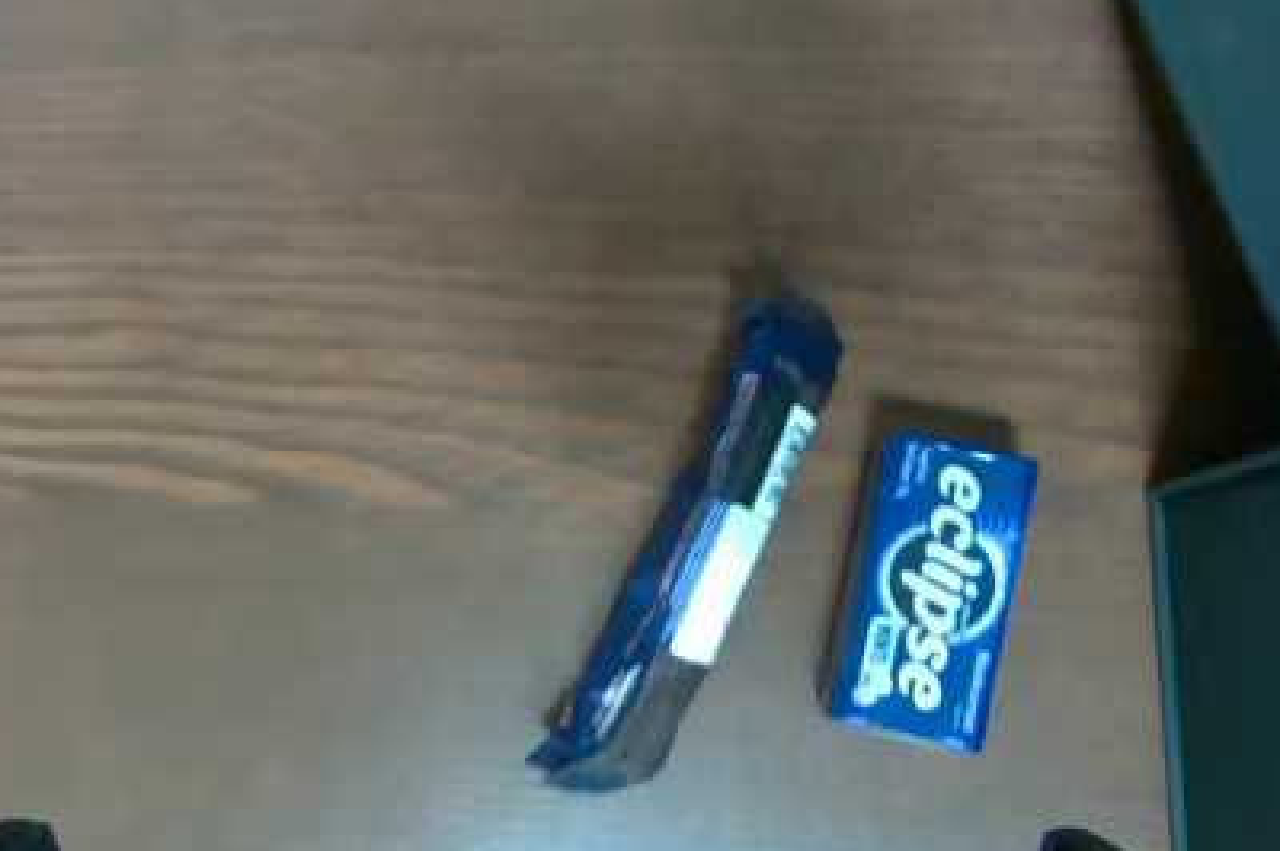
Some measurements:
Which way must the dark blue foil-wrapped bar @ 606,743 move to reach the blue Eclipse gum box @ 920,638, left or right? right
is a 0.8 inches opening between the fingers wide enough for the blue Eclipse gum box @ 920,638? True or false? false
